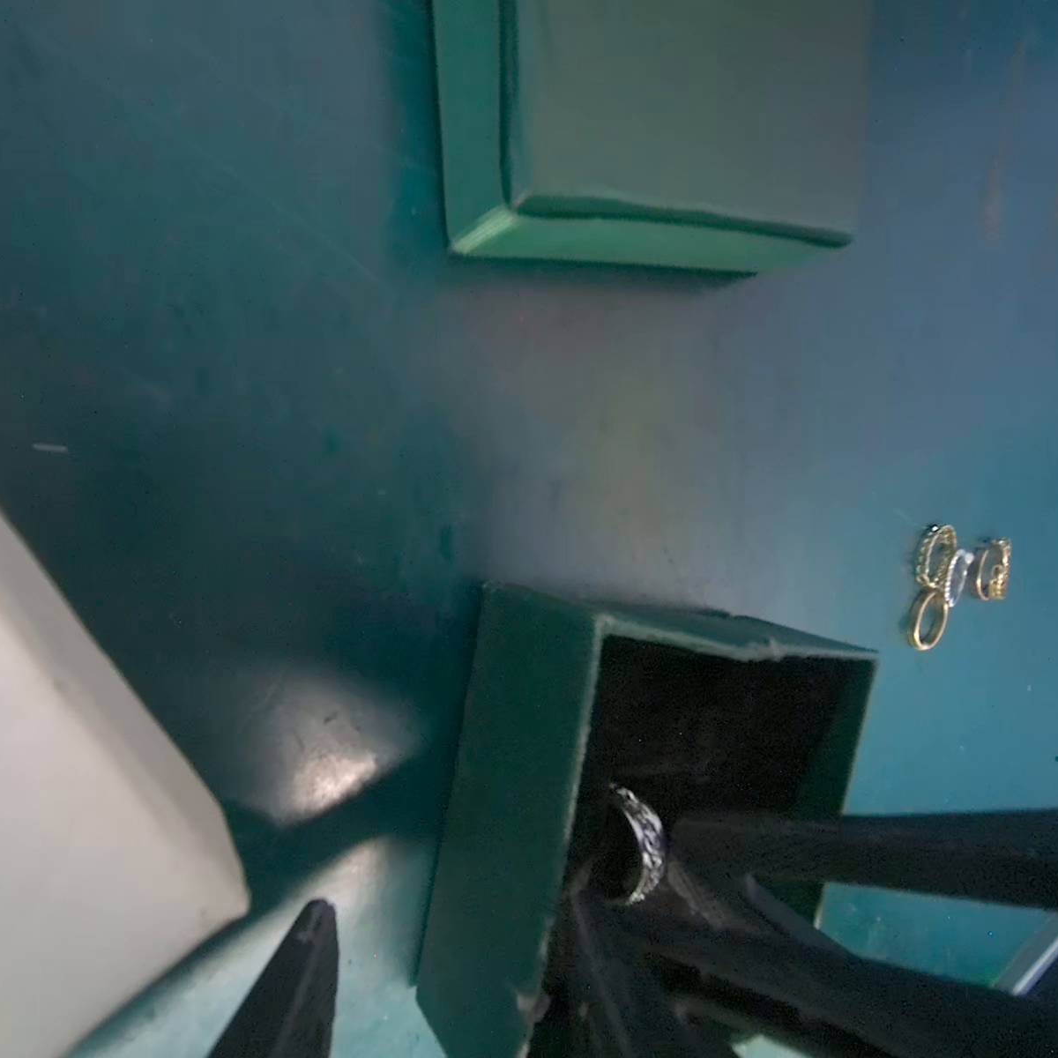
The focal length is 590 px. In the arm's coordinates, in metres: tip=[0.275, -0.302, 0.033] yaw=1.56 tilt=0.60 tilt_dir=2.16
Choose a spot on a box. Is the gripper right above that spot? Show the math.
Box: at (518, 779)
Going straight down, the gripper lands at: (403, 831)
Error right in the image ≈ 0.014 m
Error up in the image ≈ 0.013 m
Image right, in the arm's axes = (cos(yaw), sin(yaw)) = (cos(1.56), sin(1.56)) = (0.011, 1.000)
Image up, in the arm's axes = (-sin(yaw), cos(yaw)) = (-1.000, 0.011)
Move = error right · image right + error up · image up = 0.014 · (0.011, 1.000) + 0.013 · (-1.000, 0.011) = (-0.013, 0.014) m
Target = tip + move = (0.275, -0.302) + (-0.013, 0.014) = (0.262, -0.288) m
Length of the move = √((-0.013)² + 0.014²) = 0.019 m
Lined up (within 0.02 m)? 0.019 < 0.02, so yes
